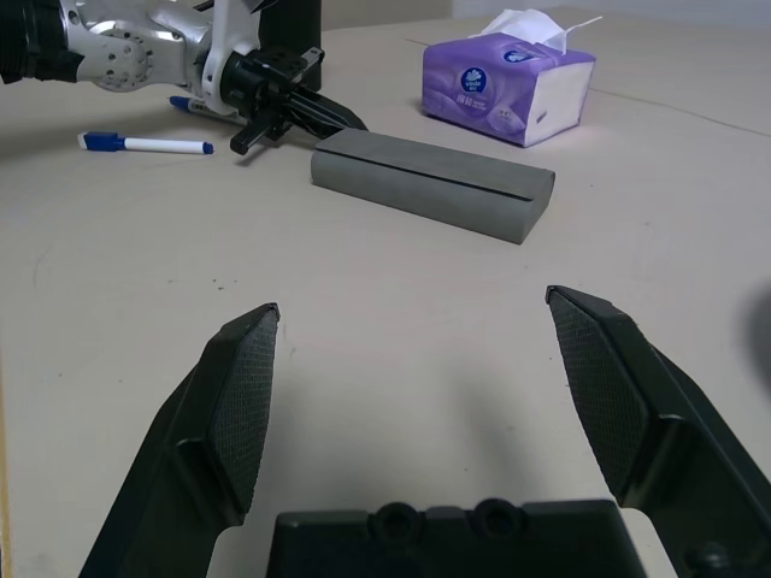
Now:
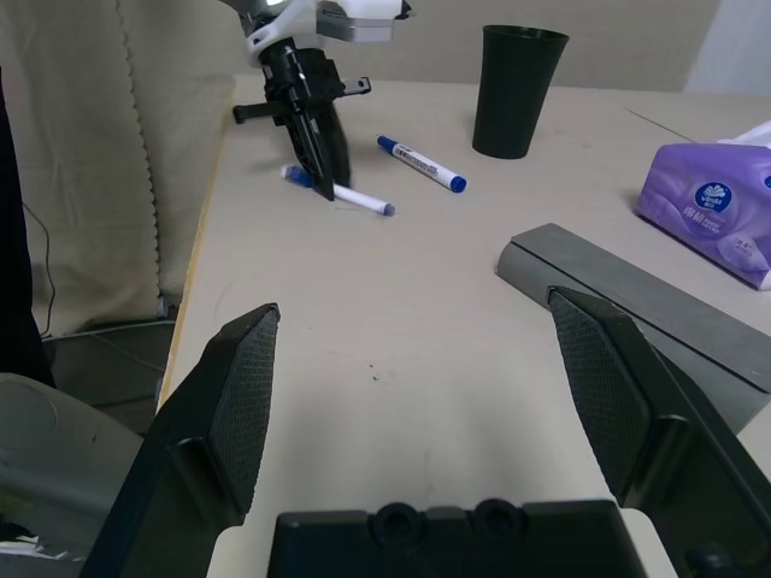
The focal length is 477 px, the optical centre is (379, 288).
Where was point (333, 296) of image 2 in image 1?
[161, 238]
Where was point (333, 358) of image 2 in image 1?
[174, 284]
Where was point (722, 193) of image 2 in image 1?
[478, 75]
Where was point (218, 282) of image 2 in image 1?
[30, 257]
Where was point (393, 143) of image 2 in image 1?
[187, 100]
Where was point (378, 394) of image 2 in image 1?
[227, 298]
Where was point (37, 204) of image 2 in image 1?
out of view
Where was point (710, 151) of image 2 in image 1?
[462, 44]
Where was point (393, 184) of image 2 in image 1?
[197, 136]
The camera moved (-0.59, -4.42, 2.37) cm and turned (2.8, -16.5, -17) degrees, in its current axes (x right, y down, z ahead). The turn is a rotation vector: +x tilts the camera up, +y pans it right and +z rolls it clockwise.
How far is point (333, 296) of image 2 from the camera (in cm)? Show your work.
Match in image 1: (161, 238)
Lens distortion: small
Without the rotation = (161, 238) rotated by (-2.8, 16.5, 17) degrees = (329, 227)
Disparity in y = 227 - 296 = -69 px
Pixels from centre = 227 - 288 = -61 px
Depth = (focal length · move down - pixels from centre · move ahead) / disparity = (477 · (-4.42) - (-61) · 2.37) / (-69) = (-2108.34 - (-144.57)) / (-69) = -1963.77 / (-69) = 28.5 cm
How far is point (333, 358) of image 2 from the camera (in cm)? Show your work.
Match in image 1: (174, 284)
Lens distortion: small
Without the rotation = (174, 284) rotated by (-2.8, 16.5, 17) degrees = (327, 271)
Disparity in y = 271 - 358 = -87 px
Pixels from centre = 271 - 288 = -17 px
Depth = (focal length · move down - pixels from centre · move ahead) / disparity = (477 · (-4.42) - (-17) · 2.37) / (-87) = (-2108.34 - (-40.29)) / (-87) = -2068.05 / (-87) = 23.8 cm
